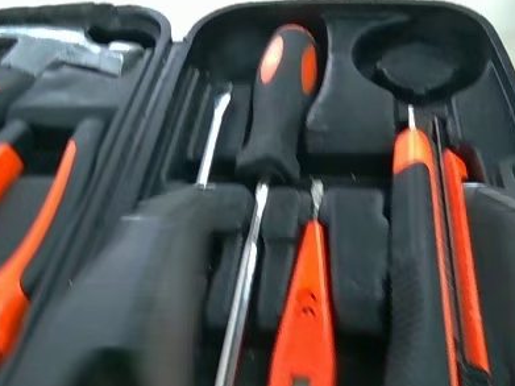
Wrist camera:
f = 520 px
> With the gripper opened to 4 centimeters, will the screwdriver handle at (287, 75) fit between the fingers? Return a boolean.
True
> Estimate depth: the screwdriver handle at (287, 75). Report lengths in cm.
Approximately 21.4 centimeters
